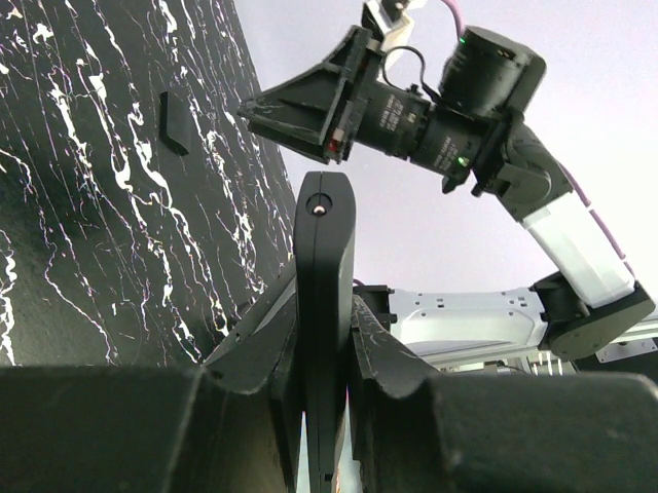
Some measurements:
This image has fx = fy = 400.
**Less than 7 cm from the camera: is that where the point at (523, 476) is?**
yes

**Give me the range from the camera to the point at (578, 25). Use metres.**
0.657 m

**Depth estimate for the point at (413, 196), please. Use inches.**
31.0 in

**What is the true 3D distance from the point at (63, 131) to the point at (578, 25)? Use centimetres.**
76.6 cm

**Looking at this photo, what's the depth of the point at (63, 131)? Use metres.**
0.277 m

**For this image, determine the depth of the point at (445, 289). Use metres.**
0.836 m

